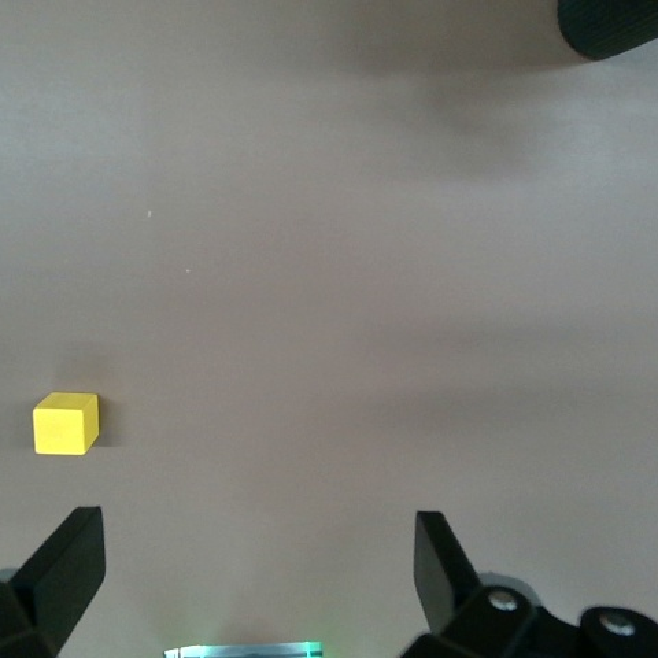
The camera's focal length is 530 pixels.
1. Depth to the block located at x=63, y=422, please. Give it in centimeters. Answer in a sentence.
The block located at x=63, y=422 is at a depth of 52.8cm.
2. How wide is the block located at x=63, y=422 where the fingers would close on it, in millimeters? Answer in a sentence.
From the image, the width of the block located at x=63, y=422 is estimated at 63mm.
